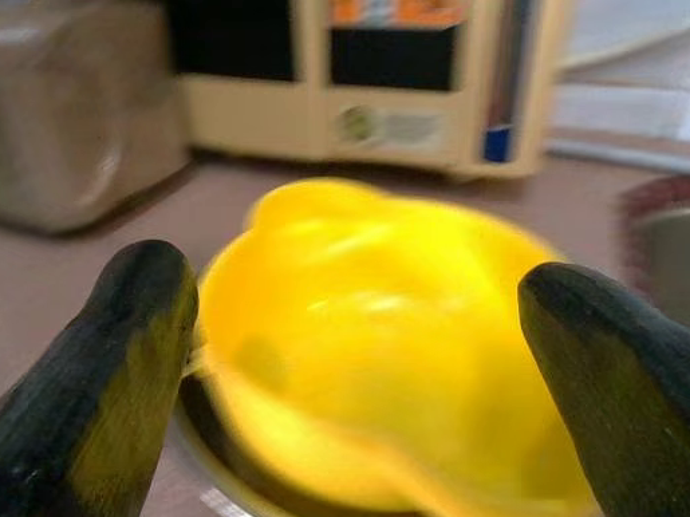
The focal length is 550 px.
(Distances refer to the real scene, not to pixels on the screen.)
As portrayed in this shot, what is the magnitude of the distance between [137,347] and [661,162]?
36.9cm

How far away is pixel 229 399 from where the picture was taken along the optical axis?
13.3 centimetres

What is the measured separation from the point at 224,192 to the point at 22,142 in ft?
0.372

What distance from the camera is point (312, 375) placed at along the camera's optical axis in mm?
187

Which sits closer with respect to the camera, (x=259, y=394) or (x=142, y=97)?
(x=259, y=394)

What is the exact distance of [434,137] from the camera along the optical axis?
292mm

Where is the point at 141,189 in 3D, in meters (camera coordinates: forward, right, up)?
(0.299, -0.114, 0.039)

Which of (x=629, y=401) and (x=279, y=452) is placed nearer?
(x=629, y=401)

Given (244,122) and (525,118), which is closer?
(525,118)

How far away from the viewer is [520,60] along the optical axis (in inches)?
10.38

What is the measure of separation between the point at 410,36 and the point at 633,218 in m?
0.166

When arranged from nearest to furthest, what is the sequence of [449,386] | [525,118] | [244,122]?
[449,386] < [525,118] < [244,122]

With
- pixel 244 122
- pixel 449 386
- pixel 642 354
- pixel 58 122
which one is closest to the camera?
pixel 642 354

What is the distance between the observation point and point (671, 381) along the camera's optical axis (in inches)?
2.62

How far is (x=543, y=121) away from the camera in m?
0.283

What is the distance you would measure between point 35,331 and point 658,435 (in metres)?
0.234

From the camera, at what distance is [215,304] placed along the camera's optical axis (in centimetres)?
15.7

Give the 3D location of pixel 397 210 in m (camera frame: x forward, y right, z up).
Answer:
(0.194, 0.019, 0.017)

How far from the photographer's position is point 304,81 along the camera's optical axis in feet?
0.969

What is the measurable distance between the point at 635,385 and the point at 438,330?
0.122m

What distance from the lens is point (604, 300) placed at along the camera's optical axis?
0.083 metres

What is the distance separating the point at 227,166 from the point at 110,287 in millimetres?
285

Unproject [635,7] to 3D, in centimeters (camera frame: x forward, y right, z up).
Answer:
(37.2, 19.9, 17.2)
